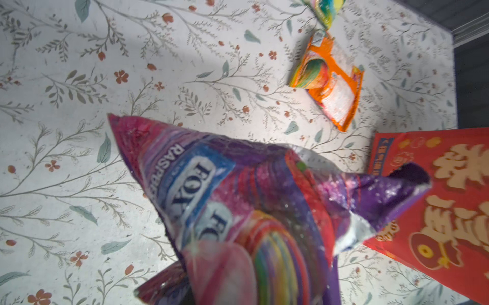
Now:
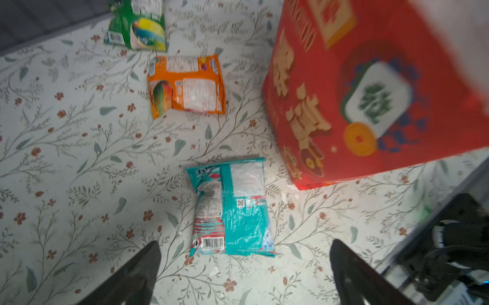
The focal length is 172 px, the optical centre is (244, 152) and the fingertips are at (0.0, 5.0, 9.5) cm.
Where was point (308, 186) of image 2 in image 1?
[376, 249]
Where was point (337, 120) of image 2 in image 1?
out of view
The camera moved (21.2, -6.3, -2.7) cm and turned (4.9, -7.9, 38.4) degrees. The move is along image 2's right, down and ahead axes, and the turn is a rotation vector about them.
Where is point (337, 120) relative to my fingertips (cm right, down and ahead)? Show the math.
In image 1: out of view, so can't triangulate
Estimated depth ≈ 14.8 cm
Right of the camera ≈ 8.1 cm
Down from the camera ≈ -2.6 cm
Offset = (right, down, depth) − fingertips = (8.1, -2.6, 14.8) − (0.0, 5.0, 9.5) = (8.1, -7.6, 5.3) cm
If I closed now, would that point be between the fingertips? no
